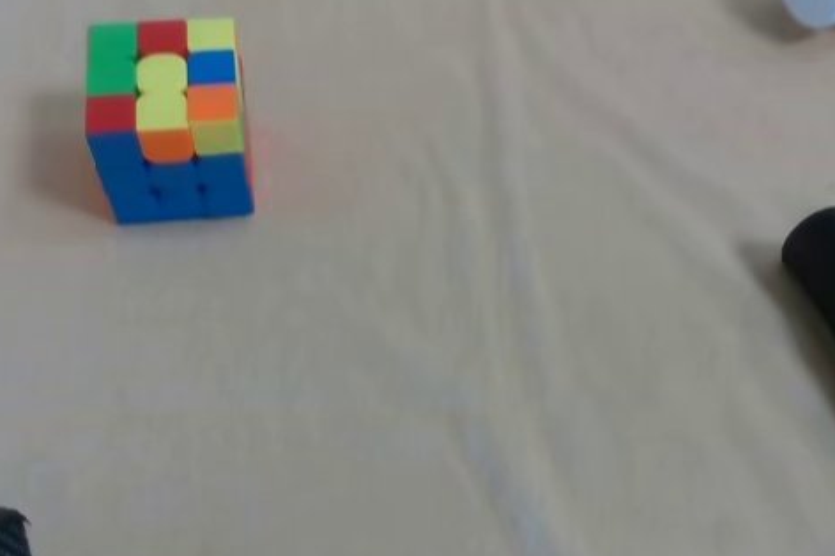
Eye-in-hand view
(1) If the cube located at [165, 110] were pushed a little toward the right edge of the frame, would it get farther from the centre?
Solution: no
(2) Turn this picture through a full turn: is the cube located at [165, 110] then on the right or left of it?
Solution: left
